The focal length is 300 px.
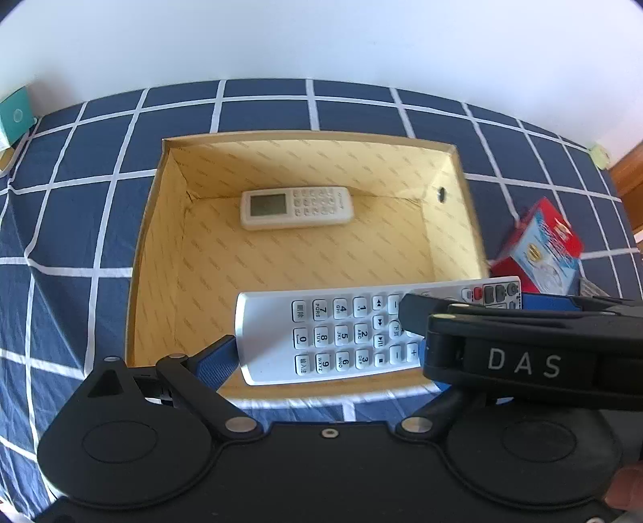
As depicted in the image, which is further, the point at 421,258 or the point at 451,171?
the point at 421,258

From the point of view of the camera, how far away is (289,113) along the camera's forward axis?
0.421 metres

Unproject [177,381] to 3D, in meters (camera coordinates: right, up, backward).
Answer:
(-0.045, -0.034, -0.076)

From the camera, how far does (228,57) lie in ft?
1.291

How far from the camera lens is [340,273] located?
336mm

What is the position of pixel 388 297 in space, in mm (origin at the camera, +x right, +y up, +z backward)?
(28, -15, -140)

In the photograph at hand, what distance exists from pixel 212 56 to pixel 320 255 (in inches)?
15.41

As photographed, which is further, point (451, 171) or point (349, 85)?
point (349, 85)

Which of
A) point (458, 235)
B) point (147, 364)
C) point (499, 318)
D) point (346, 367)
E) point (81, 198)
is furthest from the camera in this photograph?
point (81, 198)

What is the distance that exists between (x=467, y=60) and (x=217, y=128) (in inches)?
17.89

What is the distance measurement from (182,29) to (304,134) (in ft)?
1.082

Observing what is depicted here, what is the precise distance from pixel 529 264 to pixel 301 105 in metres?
0.410

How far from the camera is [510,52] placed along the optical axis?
371 mm

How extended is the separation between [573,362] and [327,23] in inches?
20.00

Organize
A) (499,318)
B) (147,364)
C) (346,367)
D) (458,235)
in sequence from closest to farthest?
(499,318), (346,367), (147,364), (458,235)

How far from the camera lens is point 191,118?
397mm

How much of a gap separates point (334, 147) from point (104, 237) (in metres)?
0.317

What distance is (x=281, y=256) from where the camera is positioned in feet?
1.097

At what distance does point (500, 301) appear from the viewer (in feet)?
0.519

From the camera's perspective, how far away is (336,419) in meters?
0.290

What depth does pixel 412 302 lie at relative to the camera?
12.7 centimetres

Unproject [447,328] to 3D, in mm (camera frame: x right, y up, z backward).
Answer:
(35, -18, -82)

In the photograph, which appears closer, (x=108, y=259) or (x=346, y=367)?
(x=346, y=367)
